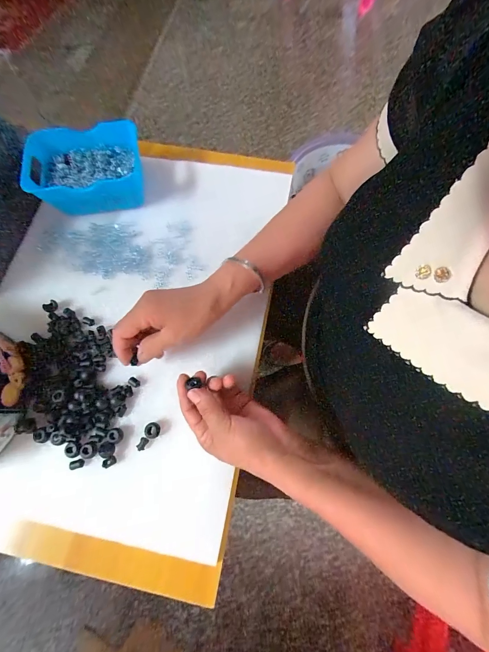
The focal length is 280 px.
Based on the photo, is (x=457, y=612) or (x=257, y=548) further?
(x=257, y=548)

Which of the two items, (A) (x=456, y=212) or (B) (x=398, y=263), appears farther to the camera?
(B) (x=398, y=263)

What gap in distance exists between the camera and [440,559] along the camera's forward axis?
234 mm

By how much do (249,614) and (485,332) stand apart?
91.3 centimetres

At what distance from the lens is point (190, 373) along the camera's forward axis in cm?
37.4

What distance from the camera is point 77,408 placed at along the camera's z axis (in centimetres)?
33.6

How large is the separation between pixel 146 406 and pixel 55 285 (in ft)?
0.699

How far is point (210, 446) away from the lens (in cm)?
29.6

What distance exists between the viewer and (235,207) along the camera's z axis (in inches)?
17.78

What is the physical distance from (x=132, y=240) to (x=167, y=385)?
0.708 ft

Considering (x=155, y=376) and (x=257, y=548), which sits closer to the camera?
(x=155, y=376)

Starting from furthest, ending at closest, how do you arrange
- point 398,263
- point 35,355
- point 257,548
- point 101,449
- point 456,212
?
point 257,548 → point 35,355 → point 101,449 → point 398,263 → point 456,212

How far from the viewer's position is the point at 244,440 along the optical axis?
0.280 meters

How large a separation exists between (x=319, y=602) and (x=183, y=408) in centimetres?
76.8

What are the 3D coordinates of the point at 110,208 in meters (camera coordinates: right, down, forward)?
(-0.200, -0.174, 0.423)

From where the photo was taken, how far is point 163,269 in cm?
40.2

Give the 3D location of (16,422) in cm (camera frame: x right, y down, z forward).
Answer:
(-26.8, 11.3, 33.2)

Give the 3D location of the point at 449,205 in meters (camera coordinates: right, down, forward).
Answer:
(0.123, -0.072, 0.171)

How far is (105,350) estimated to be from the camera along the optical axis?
1.186 feet

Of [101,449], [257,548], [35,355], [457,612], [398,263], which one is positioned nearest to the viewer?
[398,263]

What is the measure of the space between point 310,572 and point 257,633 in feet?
0.601

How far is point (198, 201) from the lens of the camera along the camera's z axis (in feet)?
1.457

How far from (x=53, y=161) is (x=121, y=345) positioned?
1.018 ft
